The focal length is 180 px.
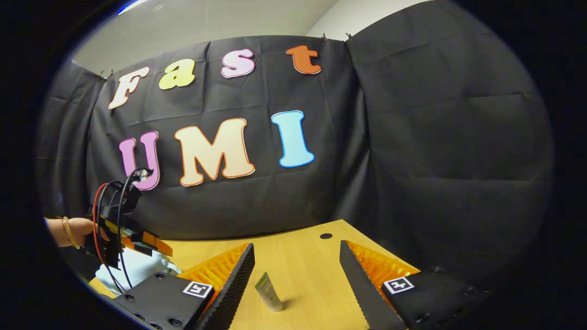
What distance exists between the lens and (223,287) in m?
0.073

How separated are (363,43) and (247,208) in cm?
152.1

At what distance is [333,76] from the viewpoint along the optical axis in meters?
1.040

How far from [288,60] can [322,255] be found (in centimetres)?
126.3

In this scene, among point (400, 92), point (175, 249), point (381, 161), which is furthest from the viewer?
point (381, 161)

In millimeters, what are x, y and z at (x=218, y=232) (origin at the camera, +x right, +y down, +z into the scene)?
(-393, 397, 789)

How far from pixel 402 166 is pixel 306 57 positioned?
3.358ft

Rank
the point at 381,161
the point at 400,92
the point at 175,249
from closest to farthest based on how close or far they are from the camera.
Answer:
the point at 175,249 < the point at 400,92 < the point at 381,161

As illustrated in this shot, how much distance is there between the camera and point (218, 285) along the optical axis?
75 mm

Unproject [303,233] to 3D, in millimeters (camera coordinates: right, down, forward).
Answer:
(51, 389, 812)

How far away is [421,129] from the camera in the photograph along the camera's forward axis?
682 millimetres

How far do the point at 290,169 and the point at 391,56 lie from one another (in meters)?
1.021

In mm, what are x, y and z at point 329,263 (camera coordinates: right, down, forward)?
(127, 400, 521)

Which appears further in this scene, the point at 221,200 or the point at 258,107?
the point at 258,107

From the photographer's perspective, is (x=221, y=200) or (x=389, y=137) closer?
(x=221, y=200)

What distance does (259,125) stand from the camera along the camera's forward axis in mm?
876

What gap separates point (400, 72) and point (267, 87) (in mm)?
793

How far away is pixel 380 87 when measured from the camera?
90.4cm

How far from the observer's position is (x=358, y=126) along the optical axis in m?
1.025

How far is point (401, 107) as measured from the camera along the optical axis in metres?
0.784

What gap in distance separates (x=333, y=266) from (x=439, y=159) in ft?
2.271

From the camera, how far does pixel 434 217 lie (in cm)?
59.3

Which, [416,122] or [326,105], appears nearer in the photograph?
[416,122]
